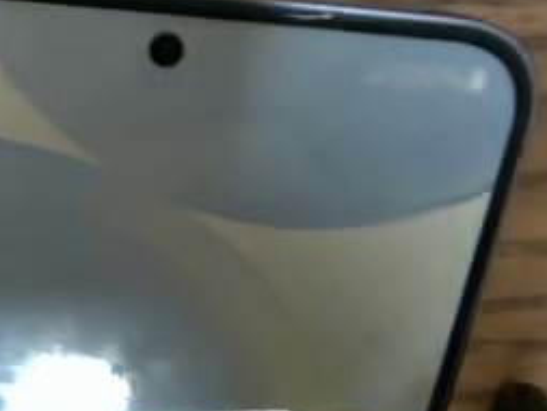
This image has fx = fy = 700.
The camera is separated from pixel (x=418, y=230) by 8.6 cm.
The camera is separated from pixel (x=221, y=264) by 8.3 cm.
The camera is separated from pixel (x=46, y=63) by 7.1 cm.
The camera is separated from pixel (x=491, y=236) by 9.0 cm.
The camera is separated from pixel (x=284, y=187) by 8.1 cm.
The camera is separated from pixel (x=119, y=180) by 7.7 cm.
